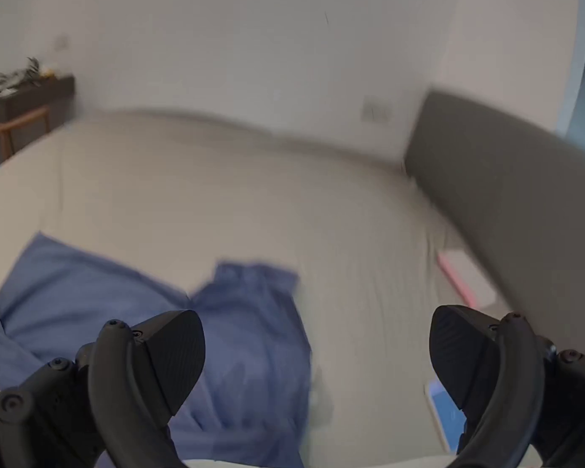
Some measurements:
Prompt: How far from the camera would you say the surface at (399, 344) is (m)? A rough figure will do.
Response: ~0.43 meters

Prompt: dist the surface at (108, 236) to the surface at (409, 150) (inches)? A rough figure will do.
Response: ~57 inches

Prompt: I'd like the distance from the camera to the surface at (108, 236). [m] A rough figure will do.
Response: ~0.47 meters

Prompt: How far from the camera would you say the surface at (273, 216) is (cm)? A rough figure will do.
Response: ~68 centimeters

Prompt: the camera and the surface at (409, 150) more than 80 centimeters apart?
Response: Yes

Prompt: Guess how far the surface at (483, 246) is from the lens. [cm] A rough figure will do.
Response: ~66 centimeters

